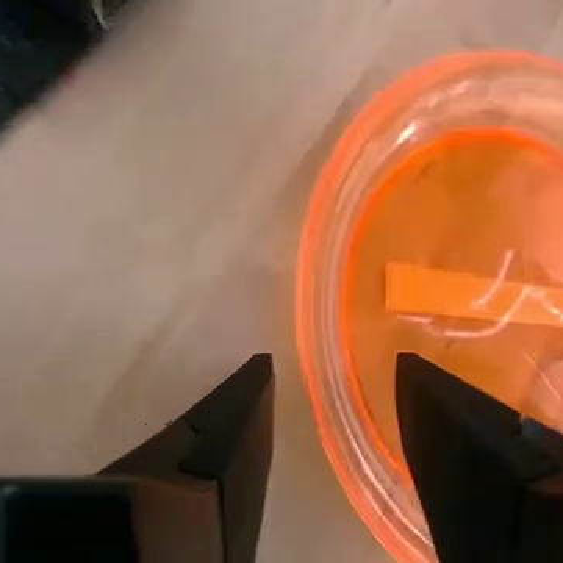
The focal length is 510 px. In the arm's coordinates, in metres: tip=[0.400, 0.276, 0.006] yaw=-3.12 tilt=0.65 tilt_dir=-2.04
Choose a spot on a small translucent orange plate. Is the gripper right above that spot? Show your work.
Small translucent orange plate: at (532, 297)
Spot straight below the gripper: (315, 372)
Error right in the image ≈ 0.073 m
Error up in the image ≈ 0.023 m
Image right, in the arm's axes = (cos(yaw), sin(yaw)) = (cos(-3.12), sin(-3.12)) = (-1.000, -0.022)
Image up, in the arm's axes = (-sin(yaw), cos(yaw)) = (0.022, -1.000)
Move = error right × image right + error up × image up = 0.073 × (-1.000, -0.022) + 0.023 × (0.022, -1.000) = (-0.072, -0.025) m
Target = tip + move = (0.400, 0.276) + (-0.072, -0.025) = (0.328, 0.251) m
Distance to move = √((-0.072)² + (-0.025)²) = 0.076 m
Lined up (within 0.02 m)? 0.076 ≥ 0.02, so no
